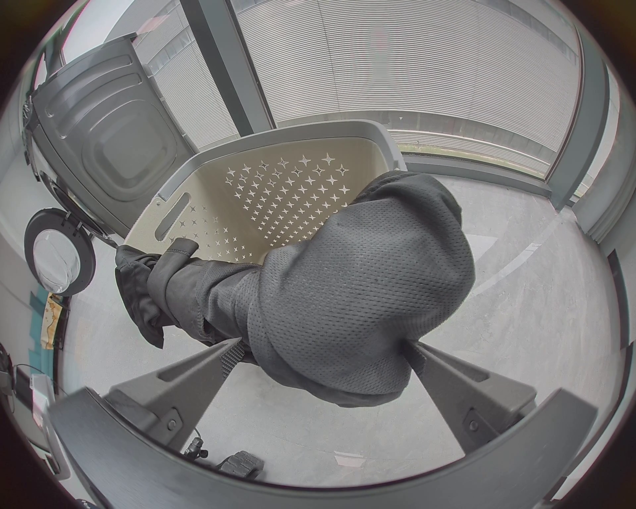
[request] For my depth test, please say which of pixel (318, 130) and pixel (456, 211) is the farther object. Answer in a sentence.
[reply] From the camera's viewpoint, the farther of pixel (318, 130) and pixel (456, 211) is pixel (318, 130).
[request] Guess how far pixel (271, 230) is from the lens. (Unit: millimetres) Answer in a sentence.
[reply] As far as I can tell, pixel (271, 230) is 454 millimeters from the camera.
[request] depth check: pixel (201, 140) vs pixel (196, 347), which is farther
Answer in a sentence.
[reply] For pixel (201, 140) versus pixel (196, 347), the deeper object is pixel (201, 140).
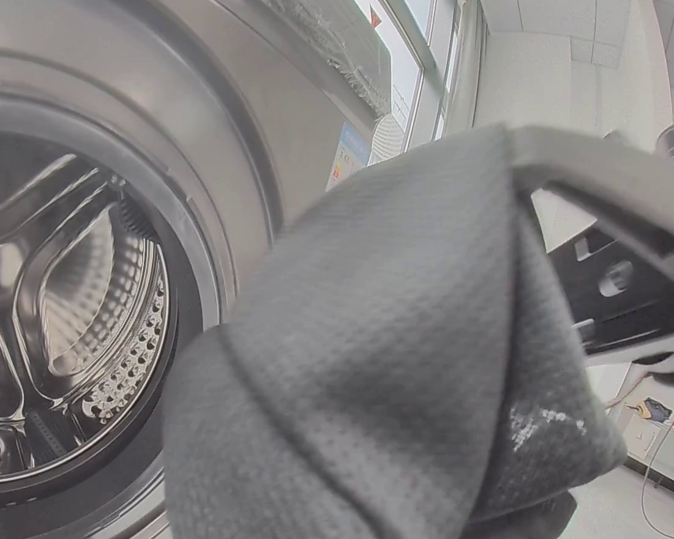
[request] For my depth test, please say which of pixel (54, 441) and pixel (112, 254) is the farther object. Answer in a sentence.
[reply] From the camera's viewpoint, the farther of pixel (54, 441) and pixel (112, 254) is pixel (112, 254).
[request] Guess how far pixel (95, 281) is from the lens. (Unit: millimetres) Answer in a sentence.
[reply] As far as I can tell, pixel (95, 281) is 396 millimeters from the camera.
[request] depth check: pixel (86, 212) vs pixel (79, 455), which is farther
Answer in a sentence.
[reply] For pixel (86, 212) versus pixel (79, 455), the deeper object is pixel (86, 212).
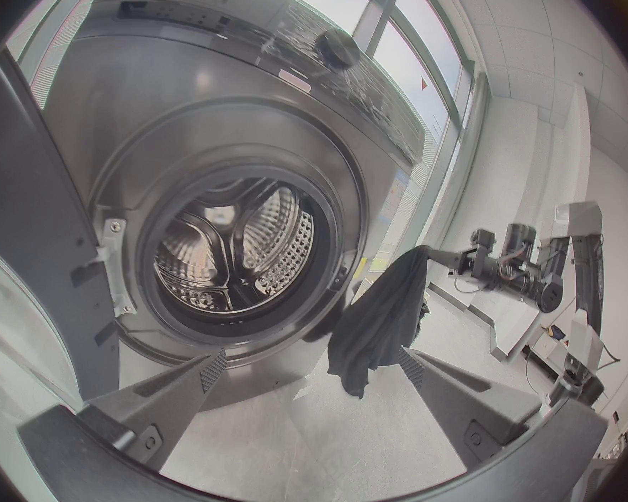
[request] For my depth test, please say which of pixel (273, 302) and pixel (447, 195) is the farther object. Answer in a sentence.
[reply] From the camera's viewpoint, the farther of pixel (273, 302) and pixel (447, 195) is pixel (447, 195).
[request] Guess how far pixel (207, 322) is from the lens. (Unit: millimetres) Answer in a sentence.
[reply] As far as I can tell, pixel (207, 322) is 305 millimeters from the camera.
[request] depth check: pixel (156, 339) vs pixel (151, 162), which is farther
Answer in a sentence.
[reply] For pixel (156, 339) versus pixel (151, 162), the deeper object is pixel (156, 339).
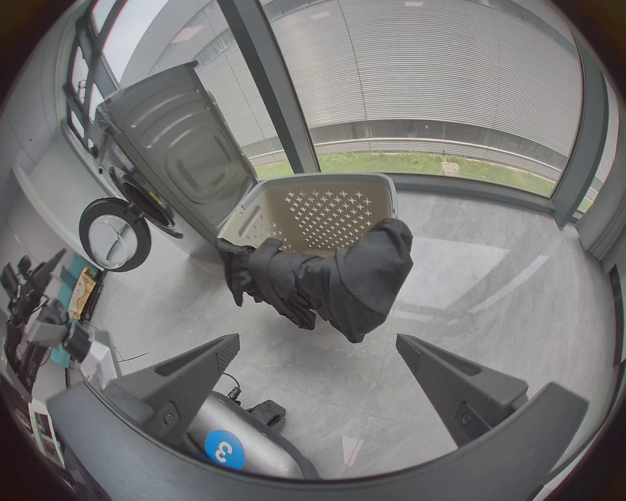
[request] For my depth test, please say which of pixel (236, 160) and pixel (272, 387) is the farther object. Answer in a sentence.
[reply] From the camera's viewpoint, the farther of pixel (236, 160) and pixel (272, 387) is pixel (236, 160).
[request] Guess how far pixel (385, 299) is from the lens. (Unit: millimetres) Answer in a sentence.
[reply] As far as I can tell, pixel (385, 299) is 211 millimeters from the camera.
[request] depth check: pixel (470, 239) vs pixel (243, 117), which is farther
Answer in a sentence.
[reply] For pixel (470, 239) versus pixel (243, 117), the deeper object is pixel (243, 117).
